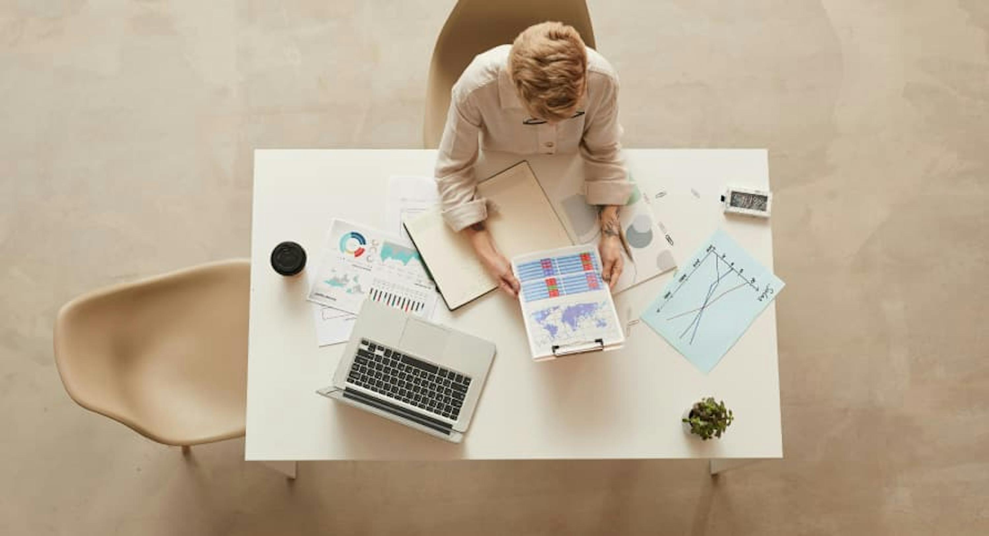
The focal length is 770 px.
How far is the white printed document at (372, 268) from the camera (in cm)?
185.7
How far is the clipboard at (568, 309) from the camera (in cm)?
177.6
